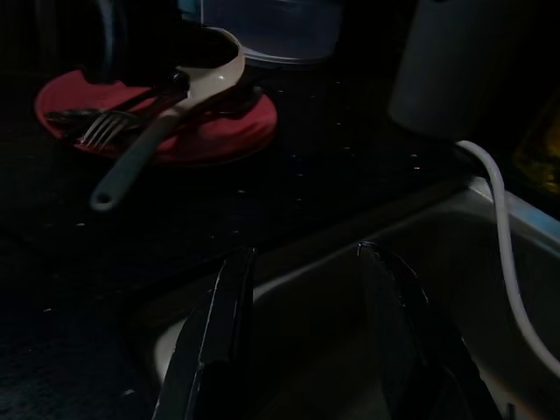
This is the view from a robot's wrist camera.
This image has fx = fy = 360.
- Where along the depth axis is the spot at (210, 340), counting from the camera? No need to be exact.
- About 7 cm from the camera.
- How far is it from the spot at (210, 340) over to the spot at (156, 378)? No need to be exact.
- Straight line: 15 cm.
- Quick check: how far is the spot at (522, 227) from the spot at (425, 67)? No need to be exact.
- Best guess: 20 cm.
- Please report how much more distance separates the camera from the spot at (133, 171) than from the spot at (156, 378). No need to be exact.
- About 6 cm.
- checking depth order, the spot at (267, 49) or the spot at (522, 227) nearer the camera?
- The spot at (522, 227), by the look of it.
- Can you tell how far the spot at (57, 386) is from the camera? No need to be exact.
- It's roughly 16 cm from the lens.
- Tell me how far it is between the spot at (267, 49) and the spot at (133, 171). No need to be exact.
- Close to 36 cm.
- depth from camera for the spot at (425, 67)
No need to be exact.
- 39 cm.
